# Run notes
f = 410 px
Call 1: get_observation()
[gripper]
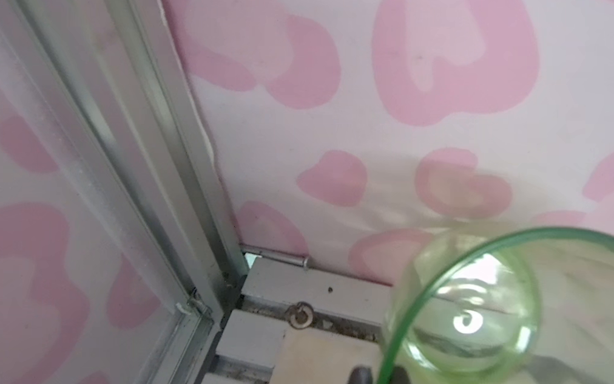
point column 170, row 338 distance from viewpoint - 9.0 in
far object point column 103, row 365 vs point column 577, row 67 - point column 103, row 365
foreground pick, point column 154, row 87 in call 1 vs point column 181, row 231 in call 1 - point column 154, row 87 in call 1
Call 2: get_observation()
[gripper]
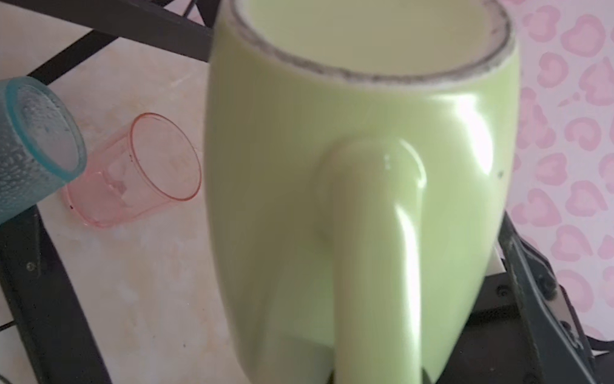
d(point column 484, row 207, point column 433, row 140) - 0.9 in
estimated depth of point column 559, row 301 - 7.4 in
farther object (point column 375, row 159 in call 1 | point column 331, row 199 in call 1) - point column 331, row 199 in call 1
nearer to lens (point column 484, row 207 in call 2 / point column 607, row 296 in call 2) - point column 484, row 207 in call 2
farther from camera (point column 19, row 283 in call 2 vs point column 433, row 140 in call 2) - point column 19, row 283 in call 2
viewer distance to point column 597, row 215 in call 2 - 24.7 in
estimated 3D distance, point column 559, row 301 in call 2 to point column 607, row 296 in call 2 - 23.3 in
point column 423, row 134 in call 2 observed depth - 2.4 in
